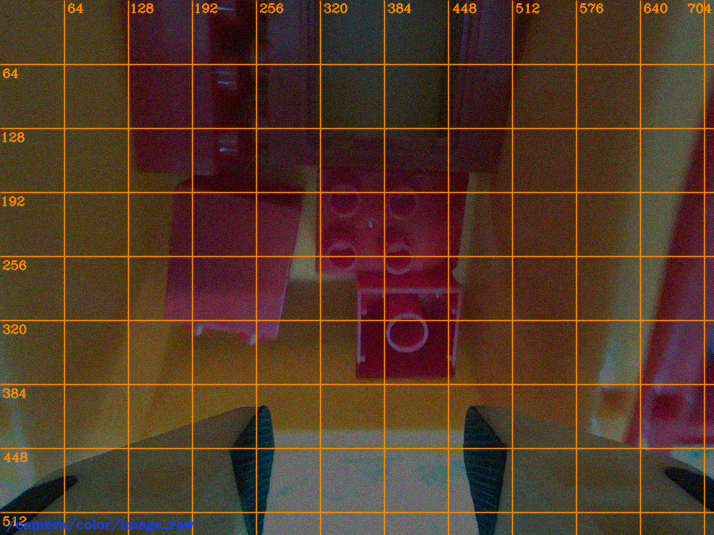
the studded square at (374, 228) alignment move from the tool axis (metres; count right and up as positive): [0.002, 0.028]
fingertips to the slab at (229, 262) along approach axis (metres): 0.033
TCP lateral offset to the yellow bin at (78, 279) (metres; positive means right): -0.059
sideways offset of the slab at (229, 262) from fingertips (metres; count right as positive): -0.036
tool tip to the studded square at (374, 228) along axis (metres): 0.047
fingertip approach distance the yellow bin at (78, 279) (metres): 0.008
